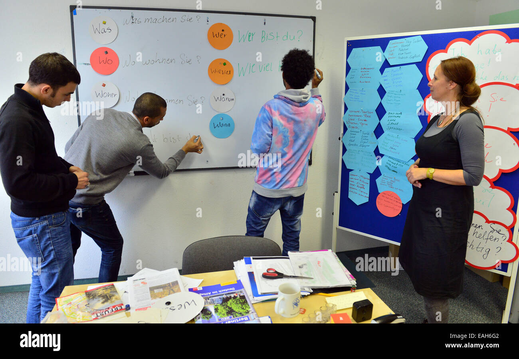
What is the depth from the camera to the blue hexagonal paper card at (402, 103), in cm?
232.0
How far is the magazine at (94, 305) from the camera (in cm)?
117.4
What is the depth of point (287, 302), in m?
1.152
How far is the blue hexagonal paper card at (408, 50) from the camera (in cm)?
226.4
